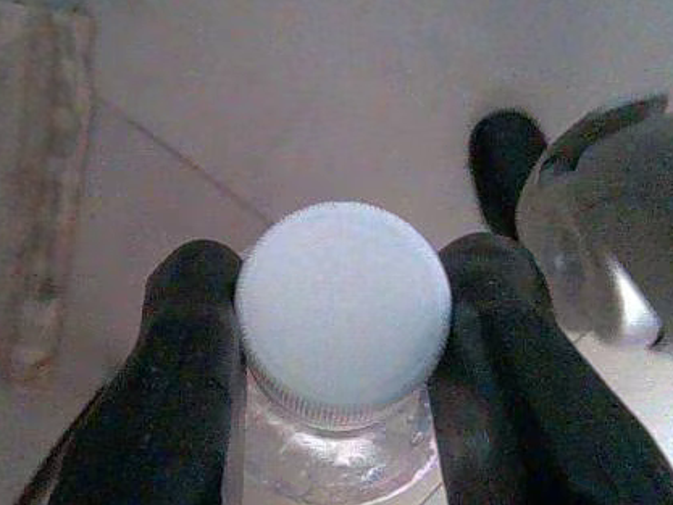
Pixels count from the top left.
Prompt: How far off is the spot at (213, 286) from whoever took this picture, in inches? Leave out the unit.
Response: 3.4

Prompt: Quick check: how far is the white-capped bottle seen at (341, 305) from the spot at (313, 165), in inches? Leave out the unit.
Response: 21.7

Prompt: Could you estimate how far the white-capped bottle seen at (341, 305) is from the camera, in inches? Leave out the unit.
Response: 3.3

